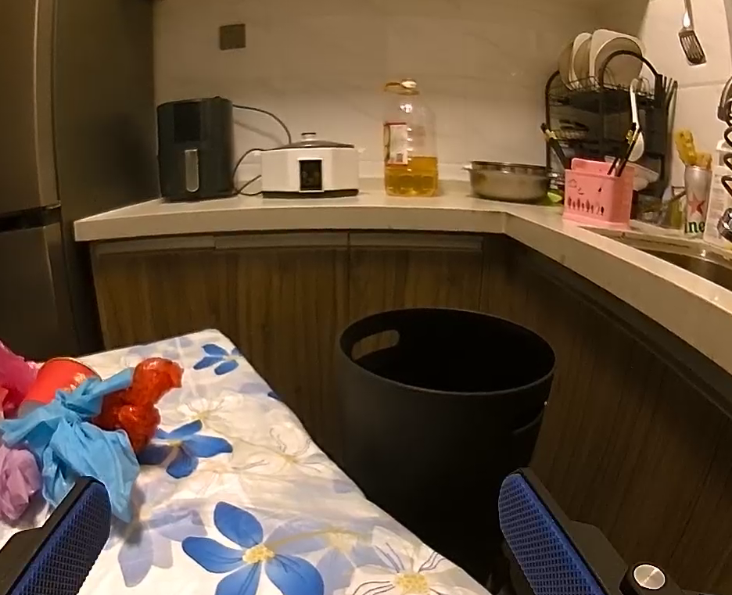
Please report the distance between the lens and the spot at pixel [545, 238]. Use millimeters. 756 millimeters
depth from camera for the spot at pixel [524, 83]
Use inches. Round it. 56 inches
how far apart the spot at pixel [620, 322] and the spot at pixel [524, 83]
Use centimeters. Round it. 116 centimeters
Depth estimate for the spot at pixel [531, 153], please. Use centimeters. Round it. 149 centimeters
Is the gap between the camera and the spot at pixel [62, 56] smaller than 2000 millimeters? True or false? true
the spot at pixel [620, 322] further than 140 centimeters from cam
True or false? false
